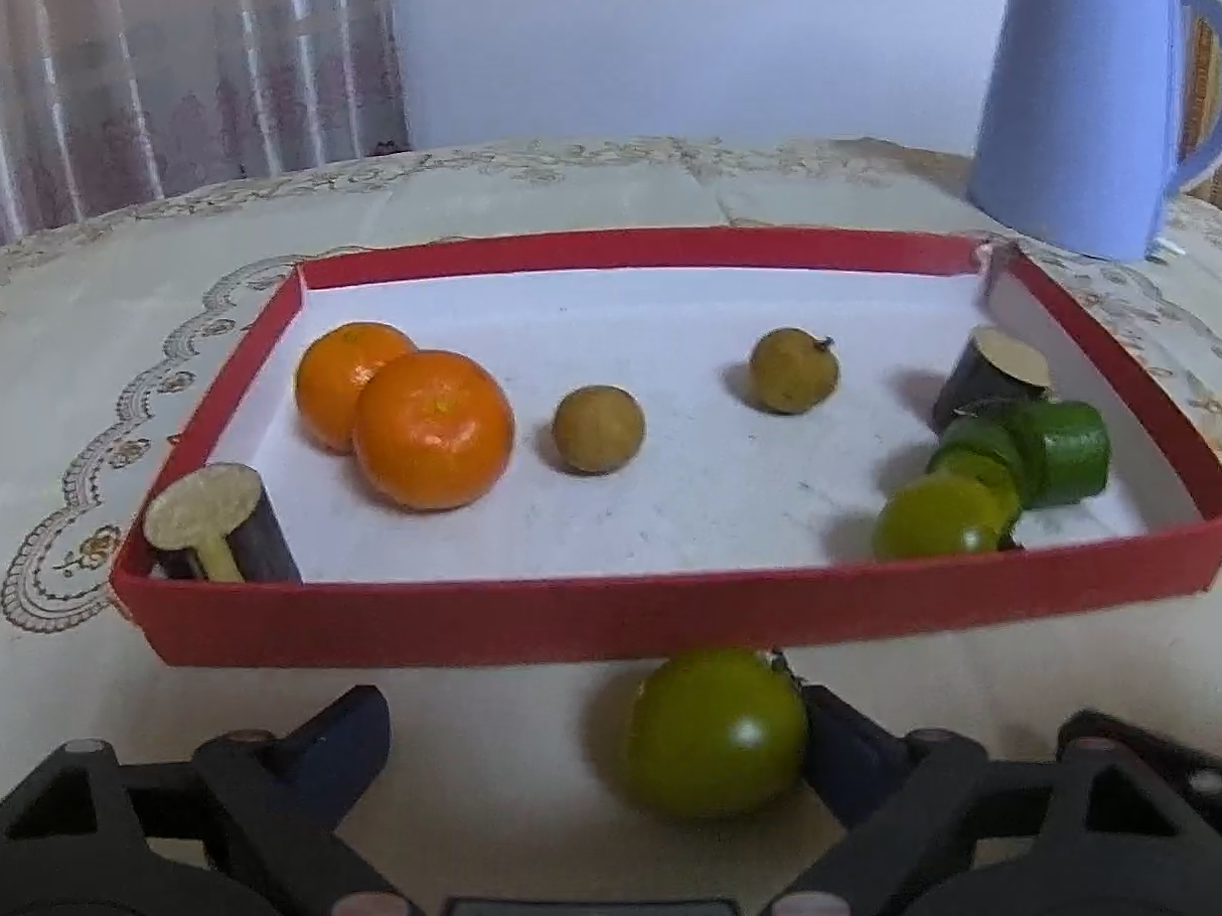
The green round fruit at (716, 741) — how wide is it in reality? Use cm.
3.4 cm
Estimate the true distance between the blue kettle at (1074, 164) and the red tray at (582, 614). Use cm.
46.1 cm
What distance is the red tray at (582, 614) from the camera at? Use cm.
15.5 cm
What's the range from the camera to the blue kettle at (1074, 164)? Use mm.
378 mm
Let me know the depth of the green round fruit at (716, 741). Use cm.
13.0 cm
